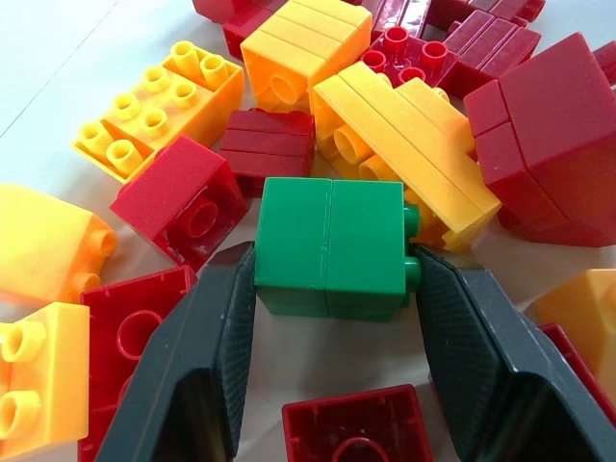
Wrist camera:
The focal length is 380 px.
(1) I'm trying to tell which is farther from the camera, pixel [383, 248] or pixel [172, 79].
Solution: Pixel [172, 79]
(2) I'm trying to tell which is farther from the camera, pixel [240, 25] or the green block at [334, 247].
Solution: Pixel [240, 25]
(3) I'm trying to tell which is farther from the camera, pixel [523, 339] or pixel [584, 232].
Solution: Pixel [584, 232]
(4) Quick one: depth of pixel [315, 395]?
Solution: Approx. 10.0 centimetres
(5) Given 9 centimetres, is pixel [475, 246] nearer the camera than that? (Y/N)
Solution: N
